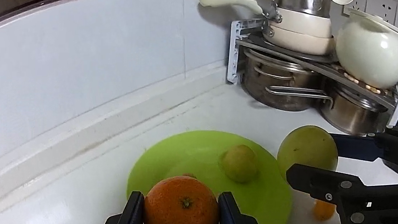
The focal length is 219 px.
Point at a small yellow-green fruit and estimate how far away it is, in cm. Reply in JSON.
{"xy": [238, 163], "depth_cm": 28.4}
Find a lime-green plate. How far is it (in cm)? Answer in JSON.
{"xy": [183, 152], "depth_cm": 34.7}
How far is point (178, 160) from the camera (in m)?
0.34
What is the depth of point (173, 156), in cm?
33.9
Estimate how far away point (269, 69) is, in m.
0.41
